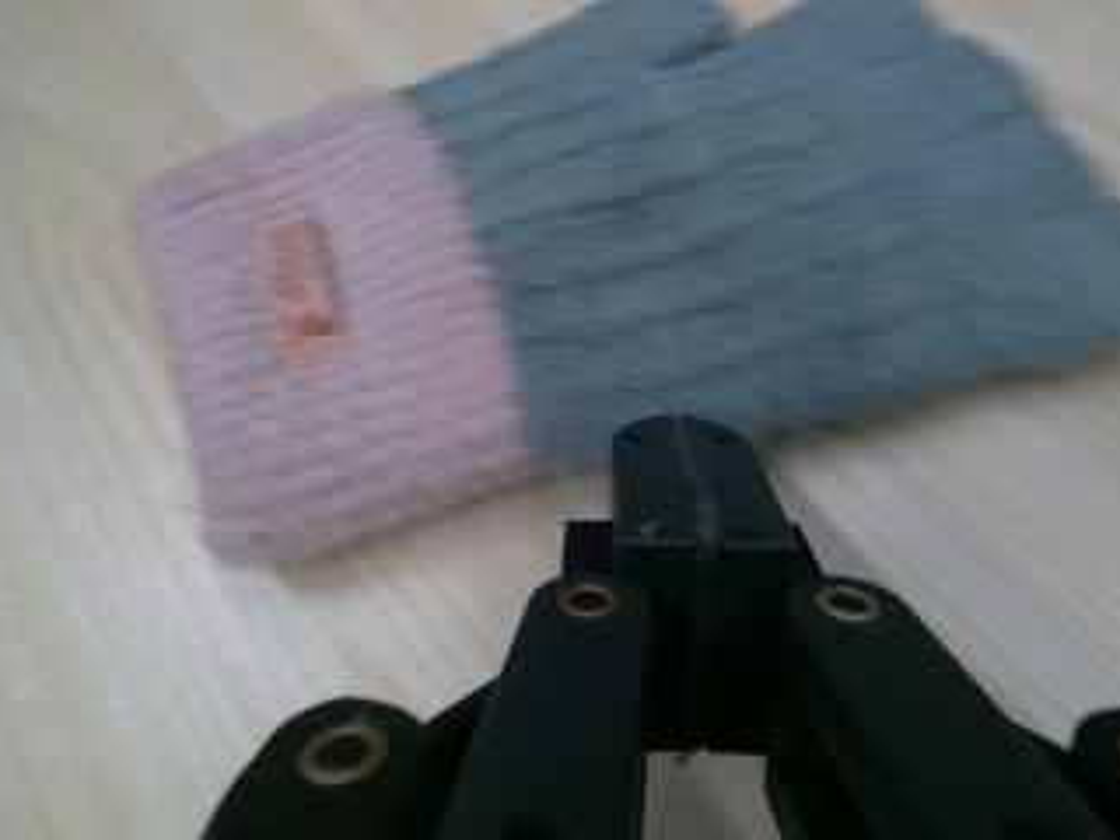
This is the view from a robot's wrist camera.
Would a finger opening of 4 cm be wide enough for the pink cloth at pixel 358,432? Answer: No.
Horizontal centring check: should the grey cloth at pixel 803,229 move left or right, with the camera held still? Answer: left
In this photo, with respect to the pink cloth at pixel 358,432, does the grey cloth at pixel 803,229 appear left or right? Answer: right
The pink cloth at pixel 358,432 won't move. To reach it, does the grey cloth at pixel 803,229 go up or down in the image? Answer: down
